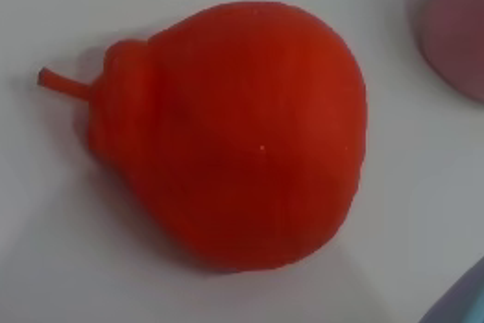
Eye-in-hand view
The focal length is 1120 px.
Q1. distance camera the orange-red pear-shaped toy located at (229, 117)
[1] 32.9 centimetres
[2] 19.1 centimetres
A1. 1

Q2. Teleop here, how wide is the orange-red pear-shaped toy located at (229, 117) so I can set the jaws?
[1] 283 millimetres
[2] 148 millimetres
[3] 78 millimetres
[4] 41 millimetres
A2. 3

